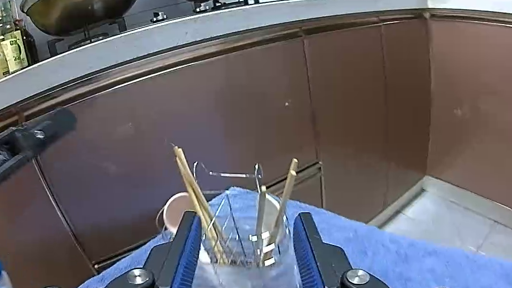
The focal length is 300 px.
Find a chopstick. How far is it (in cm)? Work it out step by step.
Pixel: (197, 198)
Endpoints: (176, 146), (224, 263)
Apparent size = √((224 - 176)² + (263 - 146)²) = 126 px
Physical size ≈ 14.3 cm
Depth = focal length · physical size / apparent size = 300 · 14.3 / 126 = 34.0 cm
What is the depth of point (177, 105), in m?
0.511
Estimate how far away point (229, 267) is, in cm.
29.4
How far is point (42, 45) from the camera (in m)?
0.755
